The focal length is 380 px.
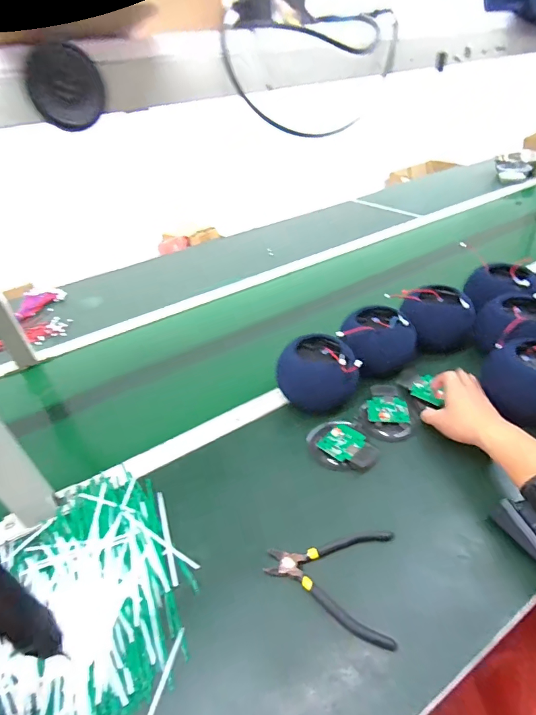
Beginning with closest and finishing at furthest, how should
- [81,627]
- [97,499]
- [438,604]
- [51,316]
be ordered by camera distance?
[81,627] → [438,604] → [97,499] → [51,316]

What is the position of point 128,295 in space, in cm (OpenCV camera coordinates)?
(-41.2, -18.5, 111.4)

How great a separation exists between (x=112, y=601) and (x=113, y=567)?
3.9 cm

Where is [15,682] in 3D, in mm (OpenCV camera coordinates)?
(-251, 324, 374)

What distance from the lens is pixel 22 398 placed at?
2.709ft

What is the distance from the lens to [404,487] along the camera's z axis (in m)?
0.524

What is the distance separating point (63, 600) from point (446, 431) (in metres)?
0.520

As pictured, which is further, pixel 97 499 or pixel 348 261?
pixel 348 261

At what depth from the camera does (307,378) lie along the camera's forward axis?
2.070 ft

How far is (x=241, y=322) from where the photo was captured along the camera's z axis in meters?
1.123

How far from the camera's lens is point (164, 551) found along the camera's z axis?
46.3 centimetres

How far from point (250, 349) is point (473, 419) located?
2.447 ft

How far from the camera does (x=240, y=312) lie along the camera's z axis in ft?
3.661

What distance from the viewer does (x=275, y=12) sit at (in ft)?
1.378

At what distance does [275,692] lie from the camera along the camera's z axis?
0.357 metres

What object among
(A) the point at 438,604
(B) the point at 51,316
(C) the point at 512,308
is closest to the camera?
(A) the point at 438,604

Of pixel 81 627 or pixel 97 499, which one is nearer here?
pixel 81 627

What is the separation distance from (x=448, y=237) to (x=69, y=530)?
1000 millimetres

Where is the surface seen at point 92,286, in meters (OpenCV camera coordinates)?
(-0.540, -0.219, 1.156)

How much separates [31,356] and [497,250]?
1.659 metres

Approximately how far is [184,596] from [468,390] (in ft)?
1.485

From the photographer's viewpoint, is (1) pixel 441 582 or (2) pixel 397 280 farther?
(2) pixel 397 280

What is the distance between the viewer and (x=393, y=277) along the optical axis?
103.4cm
